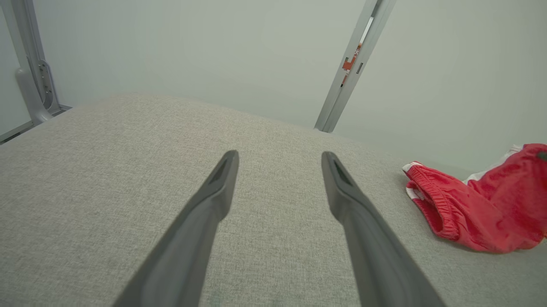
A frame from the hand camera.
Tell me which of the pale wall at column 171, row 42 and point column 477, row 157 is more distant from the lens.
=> point column 477, row 157
